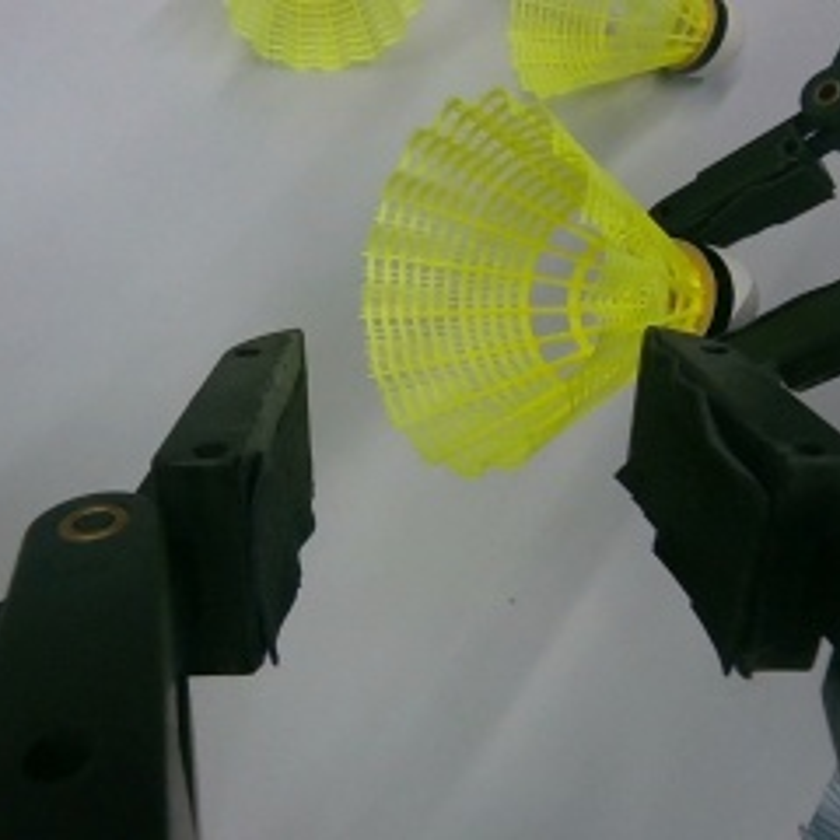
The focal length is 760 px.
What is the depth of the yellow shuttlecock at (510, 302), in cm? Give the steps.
Actual size ~ 5.7 cm
Endpoints: (390, 182), (603, 395)
Size in pixels = sqrt((603 - 390)**2 + (395 - 182)**2) = 301 px
Distance = focal length * actual size / size in pixels = 760 * 5.7 / 301 = 14.4 cm
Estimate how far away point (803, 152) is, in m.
0.152
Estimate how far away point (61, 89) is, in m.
0.236
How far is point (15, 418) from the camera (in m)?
0.213
